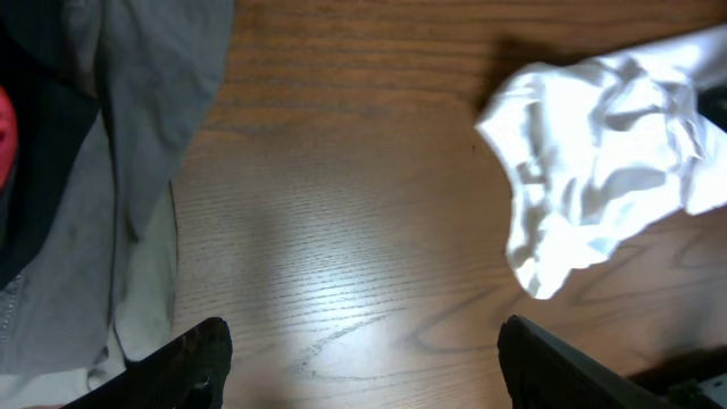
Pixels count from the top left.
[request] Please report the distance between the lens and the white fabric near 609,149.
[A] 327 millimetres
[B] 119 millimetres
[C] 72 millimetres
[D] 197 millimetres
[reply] [A] 327 millimetres
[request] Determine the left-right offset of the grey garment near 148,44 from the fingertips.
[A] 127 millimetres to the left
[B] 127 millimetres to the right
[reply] [A] 127 millimetres to the left
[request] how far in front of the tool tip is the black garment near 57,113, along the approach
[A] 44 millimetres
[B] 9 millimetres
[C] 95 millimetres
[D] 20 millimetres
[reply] [C] 95 millimetres
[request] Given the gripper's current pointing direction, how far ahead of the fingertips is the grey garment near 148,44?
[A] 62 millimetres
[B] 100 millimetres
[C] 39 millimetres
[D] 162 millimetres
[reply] [D] 162 millimetres
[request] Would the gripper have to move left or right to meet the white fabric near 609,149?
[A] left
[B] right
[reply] [B] right
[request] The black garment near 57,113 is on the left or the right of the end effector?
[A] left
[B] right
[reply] [A] left
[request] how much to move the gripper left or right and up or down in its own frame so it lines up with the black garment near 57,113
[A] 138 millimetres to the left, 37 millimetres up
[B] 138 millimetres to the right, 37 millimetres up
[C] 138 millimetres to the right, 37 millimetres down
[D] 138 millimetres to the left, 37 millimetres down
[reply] [A] 138 millimetres to the left, 37 millimetres up
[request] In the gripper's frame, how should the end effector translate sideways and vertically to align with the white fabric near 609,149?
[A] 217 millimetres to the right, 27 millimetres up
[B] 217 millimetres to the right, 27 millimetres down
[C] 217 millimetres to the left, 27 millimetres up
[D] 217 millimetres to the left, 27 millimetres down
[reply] [B] 217 millimetres to the right, 27 millimetres down
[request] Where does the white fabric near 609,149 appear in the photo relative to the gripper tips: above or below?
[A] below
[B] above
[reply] [B] above
